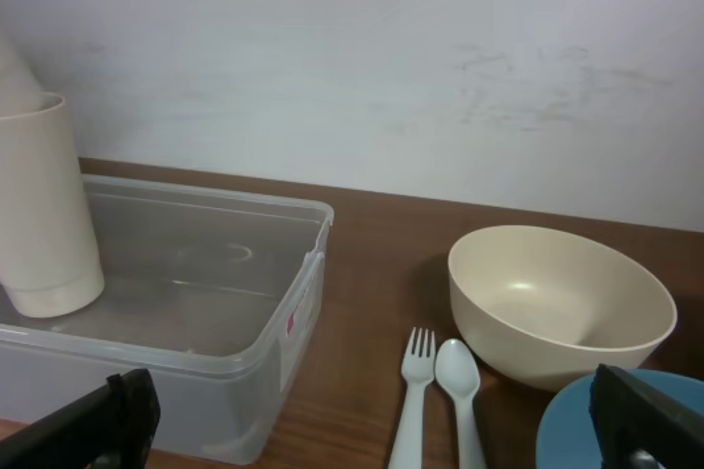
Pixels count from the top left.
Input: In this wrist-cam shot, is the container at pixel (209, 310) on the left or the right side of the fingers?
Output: left
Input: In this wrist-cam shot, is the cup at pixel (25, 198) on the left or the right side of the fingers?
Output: left
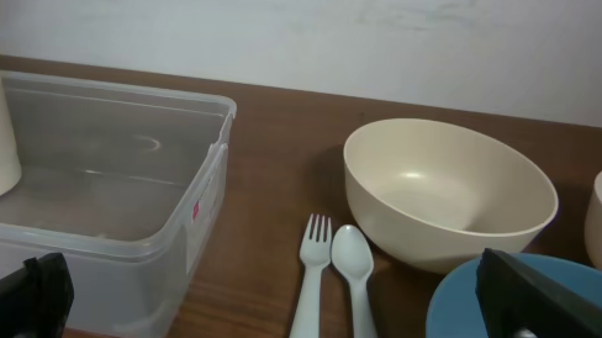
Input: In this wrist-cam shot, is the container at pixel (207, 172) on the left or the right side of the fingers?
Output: left
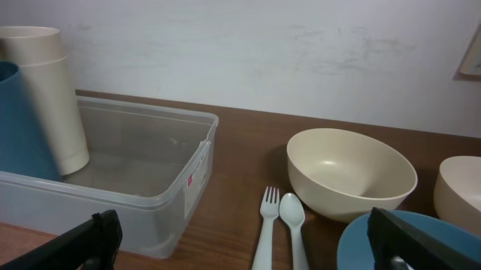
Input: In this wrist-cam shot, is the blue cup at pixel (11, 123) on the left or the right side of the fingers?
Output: left
